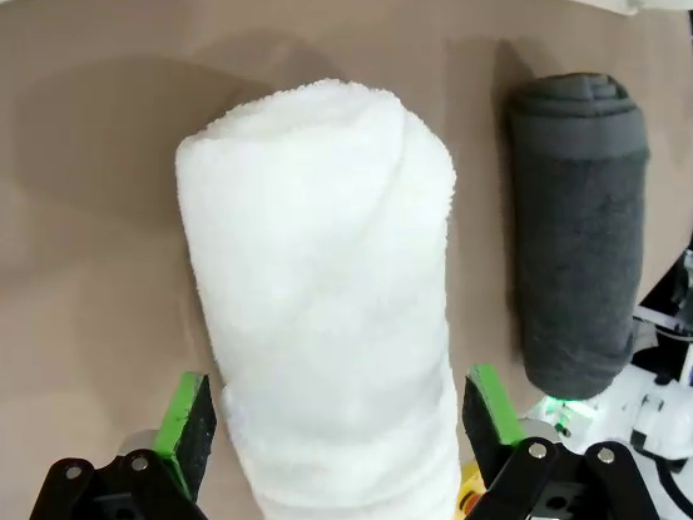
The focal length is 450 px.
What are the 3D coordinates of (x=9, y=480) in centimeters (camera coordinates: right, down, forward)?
(-13.3, 8.9, 13.0)

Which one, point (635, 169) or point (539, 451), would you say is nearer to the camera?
point (539, 451)

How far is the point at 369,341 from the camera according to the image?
12.3cm

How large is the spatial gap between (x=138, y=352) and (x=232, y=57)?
115 mm

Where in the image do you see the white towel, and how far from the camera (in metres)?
(321, 308), 0.117 metres

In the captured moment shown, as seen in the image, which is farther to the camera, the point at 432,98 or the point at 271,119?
the point at 432,98

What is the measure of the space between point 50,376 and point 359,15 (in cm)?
19.1

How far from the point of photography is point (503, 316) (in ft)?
0.920

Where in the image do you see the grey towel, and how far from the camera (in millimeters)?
(577, 233), 217 millimeters

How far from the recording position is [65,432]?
0.467ft

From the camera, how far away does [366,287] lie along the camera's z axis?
0.118 meters

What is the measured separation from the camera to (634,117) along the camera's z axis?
20.0 centimetres

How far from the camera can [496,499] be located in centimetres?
8.4

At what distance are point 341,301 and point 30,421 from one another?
128mm

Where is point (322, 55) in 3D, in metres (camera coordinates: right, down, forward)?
(-0.009, -0.083, 0.172)

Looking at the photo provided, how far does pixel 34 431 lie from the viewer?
5.30 inches

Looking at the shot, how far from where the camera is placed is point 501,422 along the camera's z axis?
112 millimetres

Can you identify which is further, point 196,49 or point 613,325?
point 613,325
